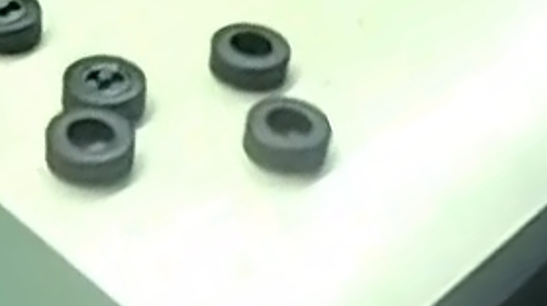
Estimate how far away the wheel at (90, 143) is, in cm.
49.3
